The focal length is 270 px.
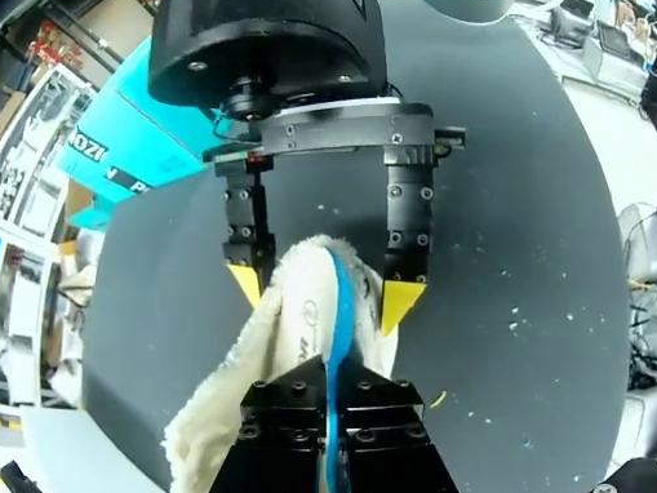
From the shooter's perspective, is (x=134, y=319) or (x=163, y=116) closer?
(x=163, y=116)

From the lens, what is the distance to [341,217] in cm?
20.4

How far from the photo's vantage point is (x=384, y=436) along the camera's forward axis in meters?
0.062

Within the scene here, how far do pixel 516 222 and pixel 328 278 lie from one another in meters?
0.136

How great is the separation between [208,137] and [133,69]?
5.01 inches

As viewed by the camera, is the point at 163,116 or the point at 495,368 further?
the point at 163,116

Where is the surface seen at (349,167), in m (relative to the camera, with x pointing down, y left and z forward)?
(-0.065, -0.017, 0.218)

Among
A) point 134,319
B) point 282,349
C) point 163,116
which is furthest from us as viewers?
point 134,319

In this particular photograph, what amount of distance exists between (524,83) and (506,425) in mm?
303

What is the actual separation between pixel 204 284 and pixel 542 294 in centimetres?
27.1

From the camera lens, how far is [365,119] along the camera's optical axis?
10.4cm

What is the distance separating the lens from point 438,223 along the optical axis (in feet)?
0.577

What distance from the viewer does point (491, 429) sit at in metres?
0.117

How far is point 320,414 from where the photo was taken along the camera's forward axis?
0.229 feet

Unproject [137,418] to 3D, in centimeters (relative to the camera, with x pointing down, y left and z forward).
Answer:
(19.4, 22.2, 20.9)

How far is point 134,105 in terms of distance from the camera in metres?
0.182

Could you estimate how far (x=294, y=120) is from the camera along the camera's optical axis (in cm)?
11.4

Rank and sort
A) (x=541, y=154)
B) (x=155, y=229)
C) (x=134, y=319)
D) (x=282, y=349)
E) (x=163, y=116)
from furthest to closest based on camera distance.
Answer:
(x=155, y=229)
(x=134, y=319)
(x=163, y=116)
(x=541, y=154)
(x=282, y=349)

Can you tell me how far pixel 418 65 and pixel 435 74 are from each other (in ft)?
0.085

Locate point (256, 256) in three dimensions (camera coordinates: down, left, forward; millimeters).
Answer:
(5, 41, 150)

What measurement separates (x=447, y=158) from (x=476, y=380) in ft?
0.523

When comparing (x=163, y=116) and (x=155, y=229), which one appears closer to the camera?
(x=163, y=116)

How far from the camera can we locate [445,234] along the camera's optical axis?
0.564 feet
